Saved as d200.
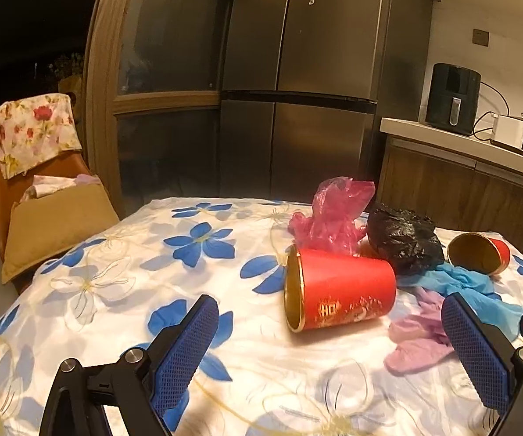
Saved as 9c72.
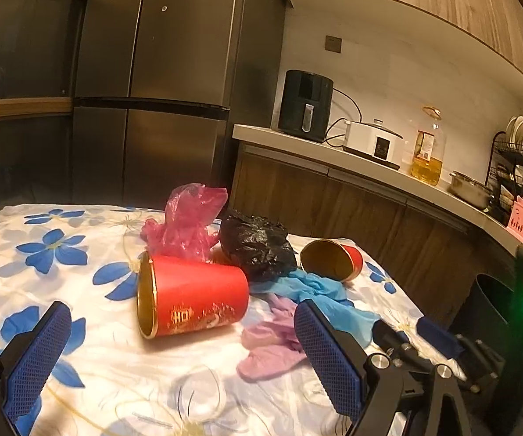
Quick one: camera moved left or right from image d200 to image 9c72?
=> right
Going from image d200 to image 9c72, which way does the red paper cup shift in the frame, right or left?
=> left
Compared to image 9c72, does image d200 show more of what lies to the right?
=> no
